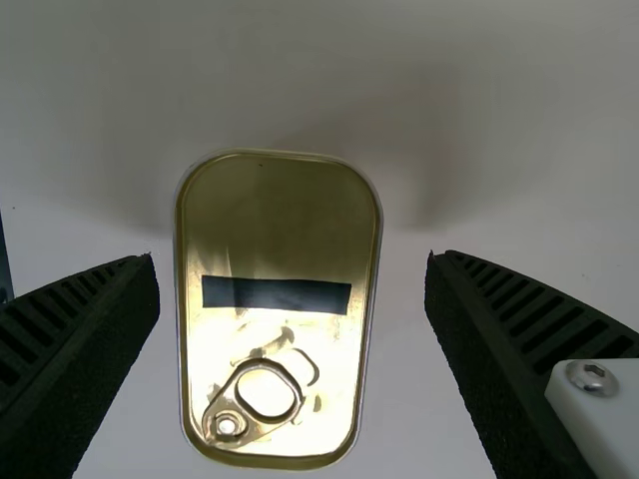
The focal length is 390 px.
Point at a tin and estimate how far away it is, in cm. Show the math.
Position in the image: (281, 225)
Opposite edges: (176, 303), (371, 316)
Size in pixels = √((371 − 176)² + (316 − 303)²) = 195 px
True size ≈ 5.8 cm
Distance from the camera = focal length × true size / size in pixels = 390 × 5.8 / 195 = 11.6 cm
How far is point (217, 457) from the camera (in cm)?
12.6
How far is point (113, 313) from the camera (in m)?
0.089
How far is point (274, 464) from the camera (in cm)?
12.7
